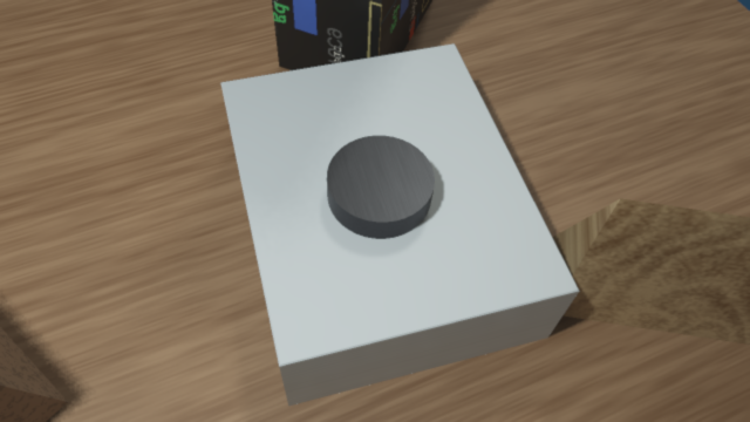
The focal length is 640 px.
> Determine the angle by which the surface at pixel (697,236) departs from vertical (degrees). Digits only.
0
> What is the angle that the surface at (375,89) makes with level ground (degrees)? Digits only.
0
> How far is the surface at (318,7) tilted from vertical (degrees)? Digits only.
0
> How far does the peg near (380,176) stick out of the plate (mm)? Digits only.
12
